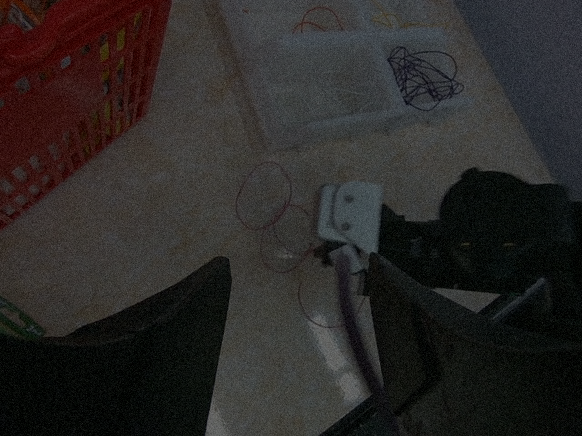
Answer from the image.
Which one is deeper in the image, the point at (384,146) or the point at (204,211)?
The point at (384,146)
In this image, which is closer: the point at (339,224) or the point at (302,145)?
The point at (339,224)
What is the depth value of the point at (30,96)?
227 mm
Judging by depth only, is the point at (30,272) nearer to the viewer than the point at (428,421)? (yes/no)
No
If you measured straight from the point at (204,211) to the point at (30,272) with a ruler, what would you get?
187 mm
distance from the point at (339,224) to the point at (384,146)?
353 mm
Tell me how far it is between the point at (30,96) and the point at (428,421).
279 mm
